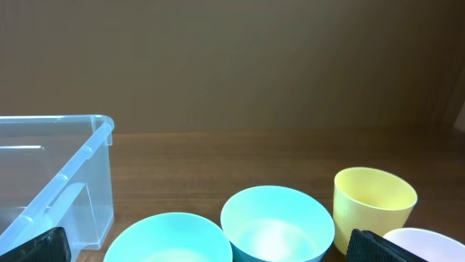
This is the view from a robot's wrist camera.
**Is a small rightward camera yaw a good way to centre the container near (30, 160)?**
no

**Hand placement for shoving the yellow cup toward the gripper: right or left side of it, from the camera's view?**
right

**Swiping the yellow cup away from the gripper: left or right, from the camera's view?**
right

